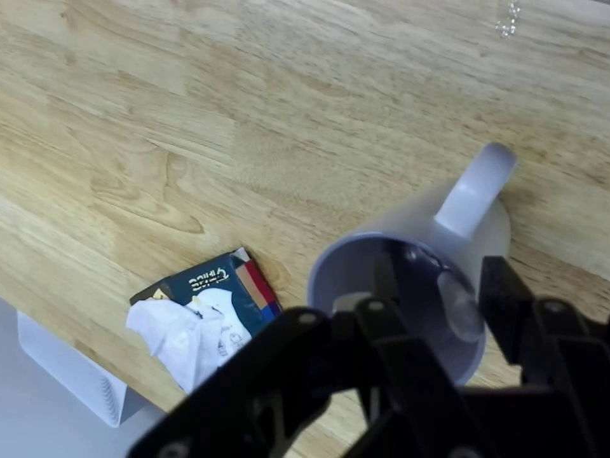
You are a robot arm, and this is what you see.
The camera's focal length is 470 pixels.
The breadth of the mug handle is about 1.7 cm.
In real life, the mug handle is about 4.3 cm long.
